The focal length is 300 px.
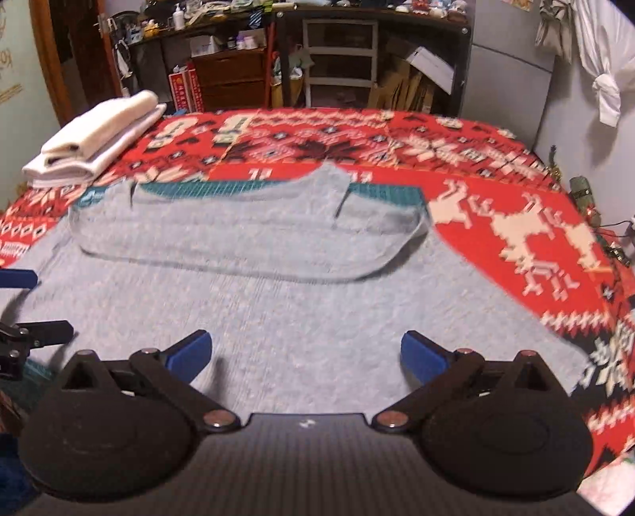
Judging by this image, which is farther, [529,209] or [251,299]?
[529,209]

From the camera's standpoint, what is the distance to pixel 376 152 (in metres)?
0.384

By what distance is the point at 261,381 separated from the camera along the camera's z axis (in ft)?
0.569

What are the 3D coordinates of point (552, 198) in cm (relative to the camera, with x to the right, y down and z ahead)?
(35.6, -9.2, 30.9)

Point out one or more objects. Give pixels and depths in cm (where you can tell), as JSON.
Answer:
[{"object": "band", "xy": [246, 234]}, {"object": "red cover", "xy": [516, 222], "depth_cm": 27.6}, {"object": "grey knit garment", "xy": [278, 310], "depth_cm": 21.0}]

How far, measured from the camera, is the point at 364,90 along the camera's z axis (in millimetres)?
1772

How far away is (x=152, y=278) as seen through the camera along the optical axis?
0.235 metres

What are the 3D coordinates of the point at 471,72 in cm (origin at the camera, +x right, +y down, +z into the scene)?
(89.7, -102.8, 117.3)

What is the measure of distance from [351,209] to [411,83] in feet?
5.362

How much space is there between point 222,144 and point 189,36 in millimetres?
1979

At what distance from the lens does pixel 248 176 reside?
0.353 metres

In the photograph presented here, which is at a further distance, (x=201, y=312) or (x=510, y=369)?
(x=201, y=312)

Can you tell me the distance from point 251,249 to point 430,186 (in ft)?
0.733

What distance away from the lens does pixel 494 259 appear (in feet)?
0.789

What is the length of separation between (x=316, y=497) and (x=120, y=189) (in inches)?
15.48

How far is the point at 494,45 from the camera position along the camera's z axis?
1007 mm

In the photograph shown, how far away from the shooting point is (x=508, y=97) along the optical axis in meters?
1.207

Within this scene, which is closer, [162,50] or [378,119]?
[378,119]
